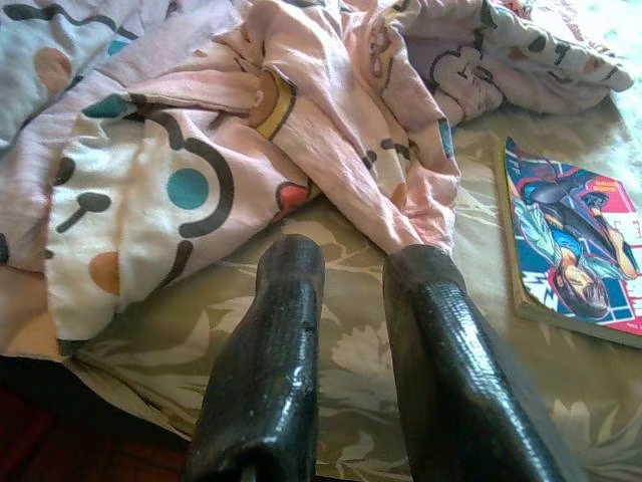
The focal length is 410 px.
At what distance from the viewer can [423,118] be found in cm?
33.8

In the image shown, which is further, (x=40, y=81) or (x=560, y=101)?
(x=560, y=101)

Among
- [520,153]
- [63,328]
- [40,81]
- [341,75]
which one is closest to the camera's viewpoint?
[63,328]

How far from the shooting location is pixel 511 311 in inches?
11.90

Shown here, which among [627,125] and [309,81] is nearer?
[309,81]

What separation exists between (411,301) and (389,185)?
258 mm

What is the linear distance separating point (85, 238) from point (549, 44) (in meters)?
0.45

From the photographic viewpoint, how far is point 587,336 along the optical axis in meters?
0.30

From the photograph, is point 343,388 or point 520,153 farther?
point 520,153

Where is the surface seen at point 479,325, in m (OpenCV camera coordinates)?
(0.024, 0.013, 0.063)

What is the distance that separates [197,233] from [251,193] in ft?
0.15

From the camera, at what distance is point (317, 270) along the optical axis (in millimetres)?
88

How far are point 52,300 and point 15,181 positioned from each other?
8.0cm

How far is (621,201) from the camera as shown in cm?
41.1

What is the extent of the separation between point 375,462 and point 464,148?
12.81 inches

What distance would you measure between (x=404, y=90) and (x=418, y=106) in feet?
0.06

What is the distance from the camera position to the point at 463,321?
6.3cm

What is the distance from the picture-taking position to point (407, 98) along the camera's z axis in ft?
1.10

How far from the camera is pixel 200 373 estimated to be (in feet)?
1.00

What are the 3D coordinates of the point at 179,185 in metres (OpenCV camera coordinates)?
(-0.094, -0.036, 0.261)

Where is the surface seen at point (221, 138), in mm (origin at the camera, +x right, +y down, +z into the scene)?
(-76, -76, 298)

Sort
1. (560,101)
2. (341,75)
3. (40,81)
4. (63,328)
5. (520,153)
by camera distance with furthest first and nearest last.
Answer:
(560,101)
(520,153)
(341,75)
(40,81)
(63,328)

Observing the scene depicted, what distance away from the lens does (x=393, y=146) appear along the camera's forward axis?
33.0 centimetres
